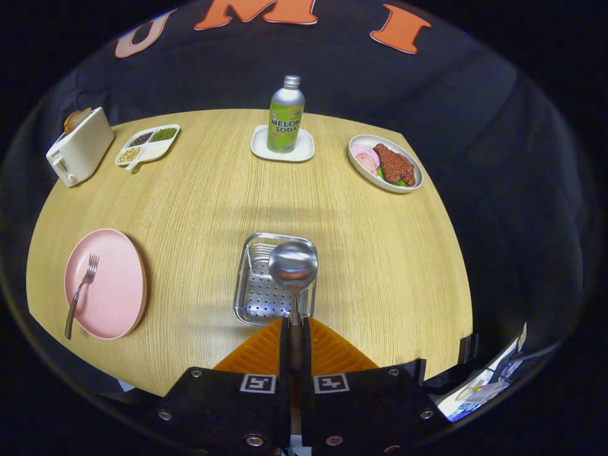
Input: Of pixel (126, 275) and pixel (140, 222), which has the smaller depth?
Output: That would be pixel (126, 275).
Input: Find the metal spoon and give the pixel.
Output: (294, 266)
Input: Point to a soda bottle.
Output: (286, 116)
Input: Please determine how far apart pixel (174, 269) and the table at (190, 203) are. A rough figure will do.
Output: Looks like 14 cm.
